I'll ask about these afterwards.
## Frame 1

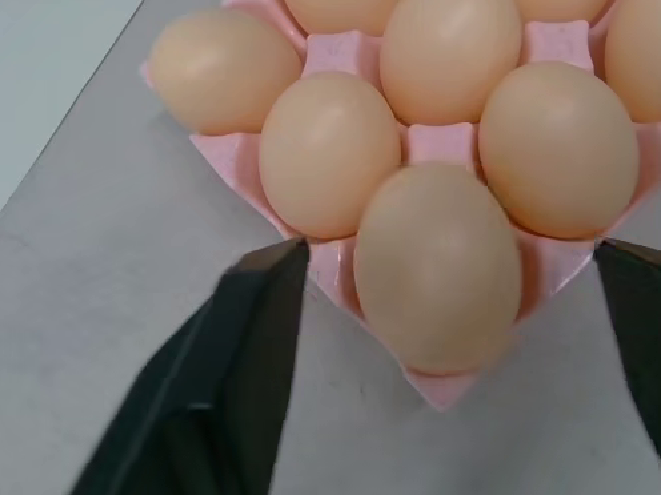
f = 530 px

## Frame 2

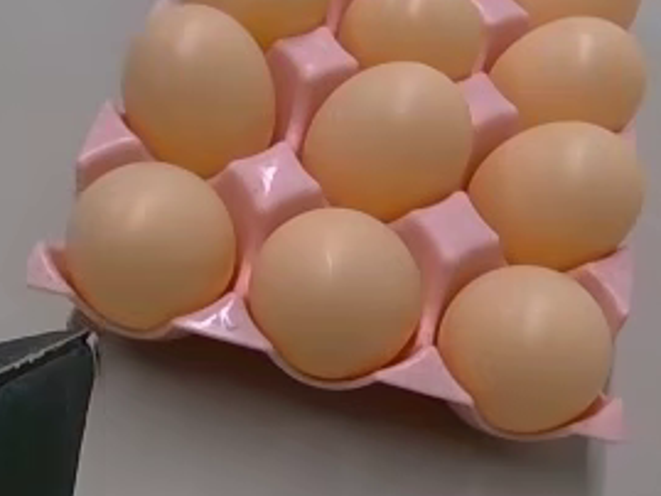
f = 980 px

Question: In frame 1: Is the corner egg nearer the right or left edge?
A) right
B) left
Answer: A

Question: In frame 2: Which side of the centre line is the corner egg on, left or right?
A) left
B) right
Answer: A

